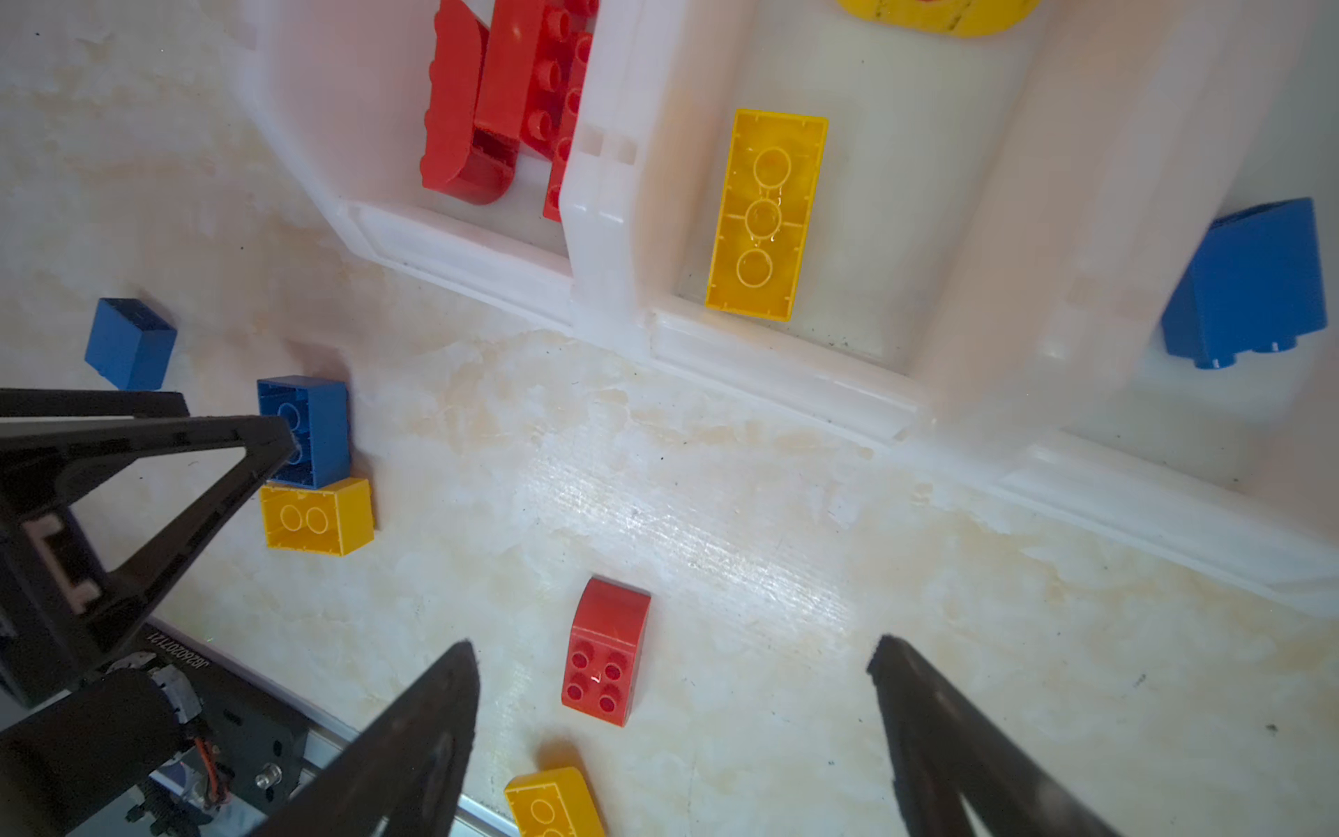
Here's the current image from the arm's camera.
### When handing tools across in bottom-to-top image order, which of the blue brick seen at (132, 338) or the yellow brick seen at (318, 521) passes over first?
the yellow brick

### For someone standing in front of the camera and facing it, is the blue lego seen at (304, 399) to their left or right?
right

